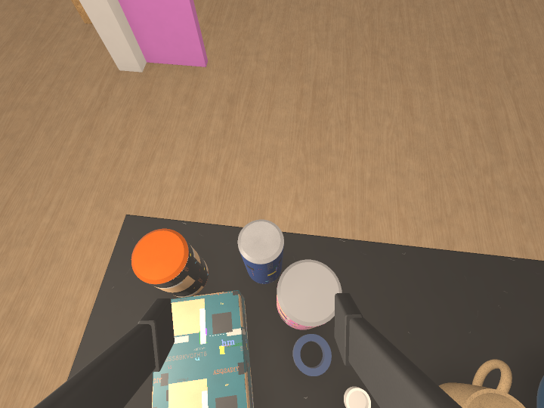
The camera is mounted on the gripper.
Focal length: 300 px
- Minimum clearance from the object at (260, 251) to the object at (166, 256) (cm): 6
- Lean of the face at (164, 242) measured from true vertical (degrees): 90
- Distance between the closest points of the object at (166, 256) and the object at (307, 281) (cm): 11
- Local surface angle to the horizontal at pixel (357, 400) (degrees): 0
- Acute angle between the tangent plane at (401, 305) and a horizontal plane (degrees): 0
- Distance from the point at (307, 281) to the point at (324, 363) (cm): 13
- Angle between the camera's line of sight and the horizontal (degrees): 65
